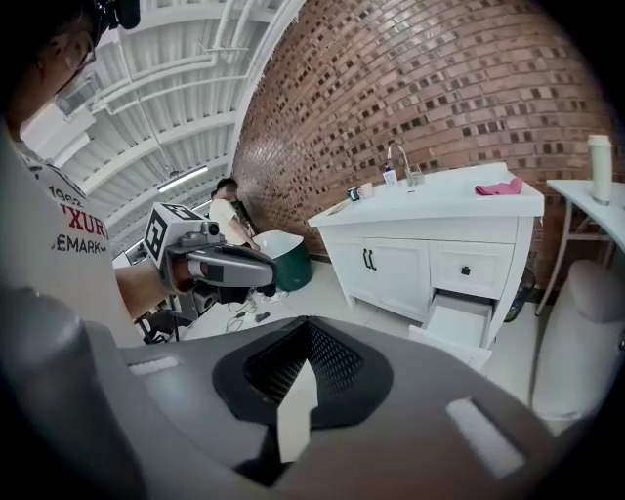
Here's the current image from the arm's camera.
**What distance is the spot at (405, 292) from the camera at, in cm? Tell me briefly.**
The spot at (405, 292) lies at roughly 63.5cm from the camera.

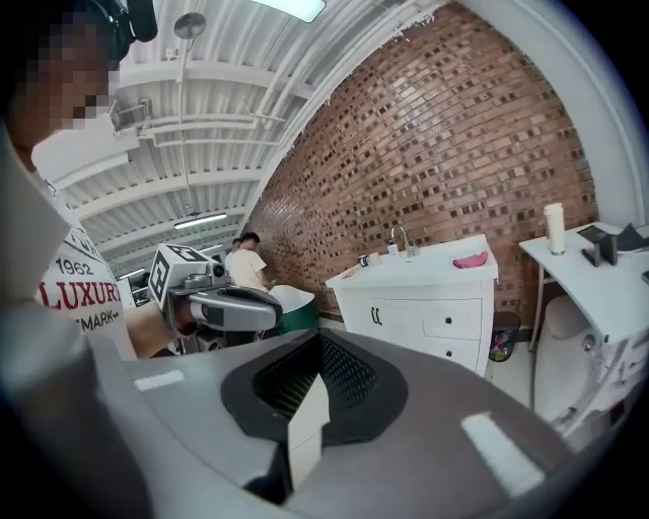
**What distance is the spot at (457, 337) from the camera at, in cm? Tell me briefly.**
The spot at (457, 337) lies at roughly 57.9cm from the camera.

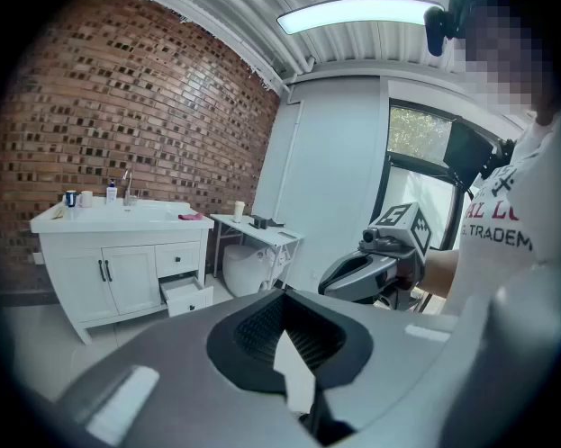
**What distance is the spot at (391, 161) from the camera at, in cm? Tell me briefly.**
The spot at (391, 161) lies at roughly 104.1cm from the camera.

